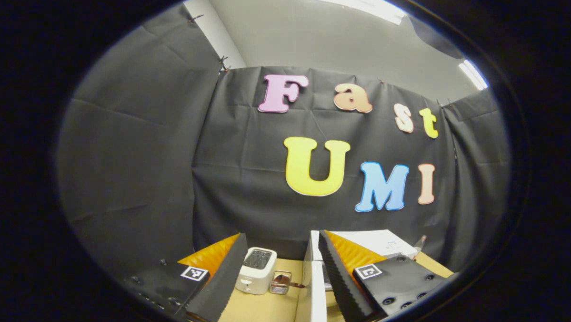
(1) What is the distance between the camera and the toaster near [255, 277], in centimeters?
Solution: 36.3
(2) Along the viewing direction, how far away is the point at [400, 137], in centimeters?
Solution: 78.8
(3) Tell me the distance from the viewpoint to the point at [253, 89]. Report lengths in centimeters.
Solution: 89.9
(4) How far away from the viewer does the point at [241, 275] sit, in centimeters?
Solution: 36.3
